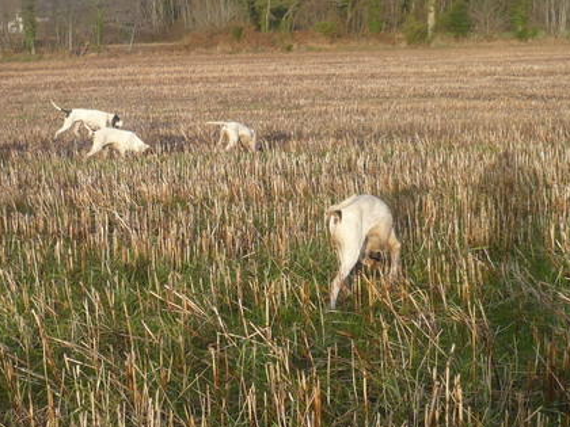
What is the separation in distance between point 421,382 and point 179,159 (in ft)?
21.8

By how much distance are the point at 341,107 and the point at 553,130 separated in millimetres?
5206

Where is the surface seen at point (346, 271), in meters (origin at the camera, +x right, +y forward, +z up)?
(0.32, 4.00, -0.30)

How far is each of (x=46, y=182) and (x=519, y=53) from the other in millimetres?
29311

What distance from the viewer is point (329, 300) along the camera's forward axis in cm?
420

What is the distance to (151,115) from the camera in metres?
15.0

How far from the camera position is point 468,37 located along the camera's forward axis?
43.4 metres

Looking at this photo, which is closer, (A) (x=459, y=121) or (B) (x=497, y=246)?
(B) (x=497, y=246)

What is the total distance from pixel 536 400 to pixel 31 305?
2.63m

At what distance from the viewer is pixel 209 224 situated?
570 cm

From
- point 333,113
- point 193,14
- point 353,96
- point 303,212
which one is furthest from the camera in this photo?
point 193,14

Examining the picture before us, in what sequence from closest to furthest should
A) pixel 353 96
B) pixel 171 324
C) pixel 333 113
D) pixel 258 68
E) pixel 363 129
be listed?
pixel 171 324 → pixel 363 129 → pixel 333 113 → pixel 353 96 → pixel 258 68

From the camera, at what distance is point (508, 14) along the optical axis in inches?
1859

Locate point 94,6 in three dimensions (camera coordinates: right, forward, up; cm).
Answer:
(-1219, 4902, 1324)

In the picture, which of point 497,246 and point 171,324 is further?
point 497,246

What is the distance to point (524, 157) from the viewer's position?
27.2 feet

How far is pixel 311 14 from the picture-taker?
52023mm

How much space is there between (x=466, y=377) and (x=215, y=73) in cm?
2517

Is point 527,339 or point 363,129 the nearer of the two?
point 527,339

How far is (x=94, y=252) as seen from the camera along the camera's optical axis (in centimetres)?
520

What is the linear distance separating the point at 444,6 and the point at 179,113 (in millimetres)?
38264

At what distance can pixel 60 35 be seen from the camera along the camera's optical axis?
48.7 m

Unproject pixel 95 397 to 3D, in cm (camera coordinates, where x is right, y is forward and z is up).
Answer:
(-78, 308, -76)
